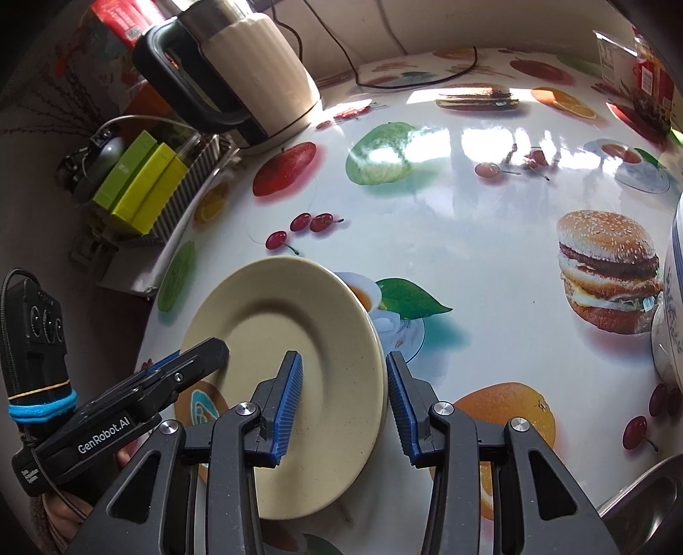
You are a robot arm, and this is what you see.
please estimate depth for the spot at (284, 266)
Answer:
14.2 centimeters
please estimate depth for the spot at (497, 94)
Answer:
18.2 centimeters
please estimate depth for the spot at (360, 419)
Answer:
9.5 centimeters
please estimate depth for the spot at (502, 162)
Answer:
14.9 centimeters
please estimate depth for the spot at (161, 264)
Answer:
32.6 centimeters
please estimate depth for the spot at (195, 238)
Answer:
28.3 centimeters
